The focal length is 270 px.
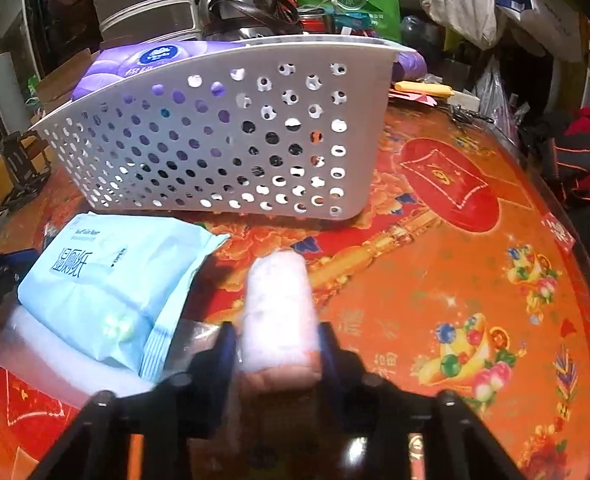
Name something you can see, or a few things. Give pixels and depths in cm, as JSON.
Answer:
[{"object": "purple pack", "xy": [123, 68], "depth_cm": 12.5}, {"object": "table", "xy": [472, 266], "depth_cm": 16.0}, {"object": "pale soft roll", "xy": [280, 305], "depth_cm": 11.4}, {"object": "white perforated basket", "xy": [235, 137], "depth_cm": 13.5}]

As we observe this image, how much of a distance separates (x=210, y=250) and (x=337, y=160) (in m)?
0.084

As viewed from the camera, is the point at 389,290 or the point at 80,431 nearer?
the point at 80,431

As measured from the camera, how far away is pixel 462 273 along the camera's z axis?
0.516ft

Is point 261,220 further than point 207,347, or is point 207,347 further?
point 261,220

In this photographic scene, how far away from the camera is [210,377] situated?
0.076m

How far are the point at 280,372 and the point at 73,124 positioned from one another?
20.9 cm

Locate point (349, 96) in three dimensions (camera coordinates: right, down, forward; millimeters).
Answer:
(27, -68, 110)

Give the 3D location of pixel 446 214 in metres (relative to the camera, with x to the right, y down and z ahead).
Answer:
(0.129, -0.024, 0.199)

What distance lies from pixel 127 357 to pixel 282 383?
0.208 ft

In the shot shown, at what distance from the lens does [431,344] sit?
0.411 ft

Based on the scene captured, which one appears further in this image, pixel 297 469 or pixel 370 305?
pixel 370 305

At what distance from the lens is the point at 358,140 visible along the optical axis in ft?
0.430

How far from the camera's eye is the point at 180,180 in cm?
16.7

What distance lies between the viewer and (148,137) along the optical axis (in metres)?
0.137

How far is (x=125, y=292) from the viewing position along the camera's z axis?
100mm

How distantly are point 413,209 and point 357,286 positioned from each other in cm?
9.3

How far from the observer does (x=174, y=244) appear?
122 mm
